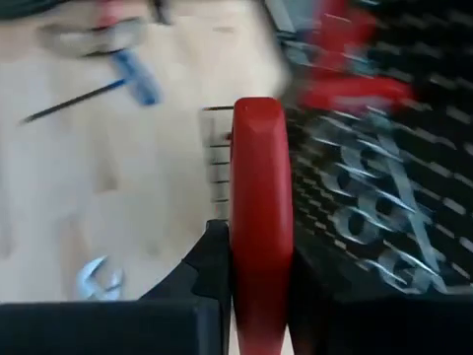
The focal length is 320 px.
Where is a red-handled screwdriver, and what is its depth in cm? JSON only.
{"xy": [254, 177], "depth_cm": 7.6}
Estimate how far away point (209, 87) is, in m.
0.517
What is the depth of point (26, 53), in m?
0.469
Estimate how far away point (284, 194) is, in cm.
7.6
